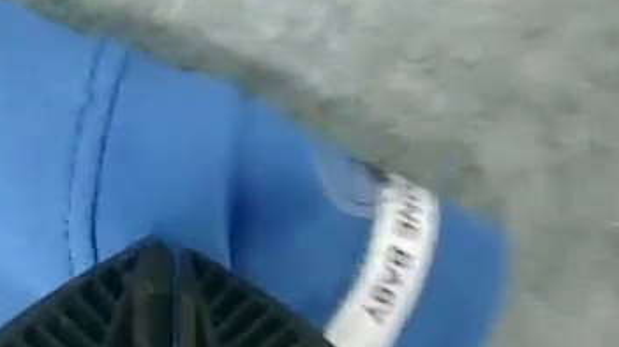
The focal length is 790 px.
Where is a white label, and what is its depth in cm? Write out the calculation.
Location: (364, 328)
Edge pixels: (362, 267), (420, 289)
Apparent span = sqrt((420 - 362)^2 + (289 - 267)^2) = 62 px
Real span: about 1.0 cm
Distance = focal length * real span / apparent span = 790 * 1.0 / 62 = 12.7 cm
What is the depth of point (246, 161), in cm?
12.8
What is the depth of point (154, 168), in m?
0.128
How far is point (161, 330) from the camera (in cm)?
11.9
